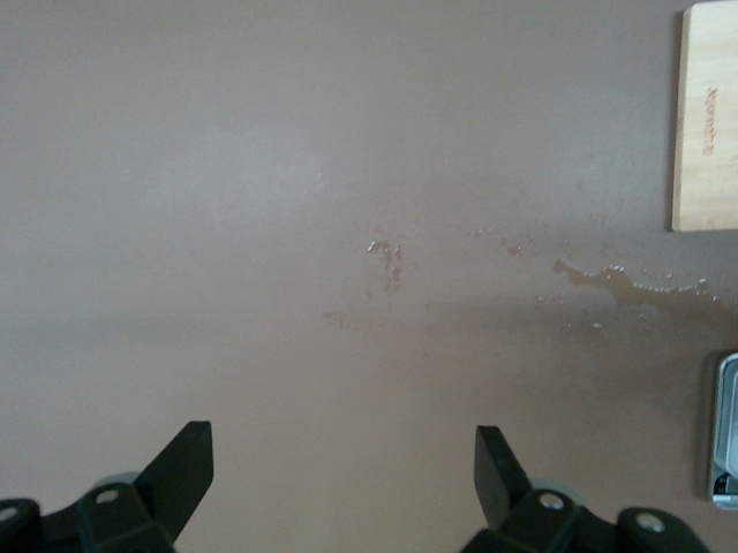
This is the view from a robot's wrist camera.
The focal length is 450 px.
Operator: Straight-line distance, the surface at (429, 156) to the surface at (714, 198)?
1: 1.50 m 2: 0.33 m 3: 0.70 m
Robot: 2
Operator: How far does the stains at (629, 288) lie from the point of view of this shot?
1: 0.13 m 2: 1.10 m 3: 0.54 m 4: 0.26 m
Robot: 3
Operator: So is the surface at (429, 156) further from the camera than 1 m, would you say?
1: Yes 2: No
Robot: 2
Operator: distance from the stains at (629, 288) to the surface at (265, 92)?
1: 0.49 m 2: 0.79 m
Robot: 1
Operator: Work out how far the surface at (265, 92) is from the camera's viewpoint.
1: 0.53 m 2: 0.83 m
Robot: 1
